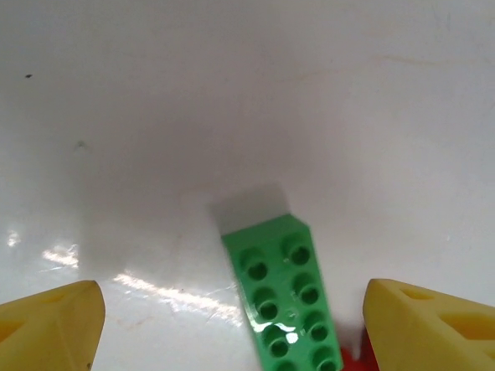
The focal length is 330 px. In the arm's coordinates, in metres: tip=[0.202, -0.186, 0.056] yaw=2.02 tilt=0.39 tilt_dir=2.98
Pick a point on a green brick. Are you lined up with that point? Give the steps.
Green brick: pixel (272, 255)
Where the gripper would land: (208, 247)
Offset right in the image ≈ 0.020 m
Offset up in the image ≈ 0.003 m
Image right, in the arm's axes = (cos(yaw), sin(yaw)) = (cos(2.02), sin(2.02)) = (-0.434, 0.901)
Image up, in the arm's axes = (-sin(yaw), cos(yaw)) = (-0.901, -0.434)
Move = offset right × image right + offset up × image up = 0.020 × (-0.434, 0.901) + 0.003 × (-0.901, -0.434) = (-0.011, 0.017) m
Goal = tip + move = (0.202, -0.186) + (-0.011, 0.017) = (0.191, -0.169) m
Distance to move = √((-0.011)² + 0.017²) = 0.02025 m
Lined up (within 0.02 m)? 0.02025 ≥ 0.02, so no
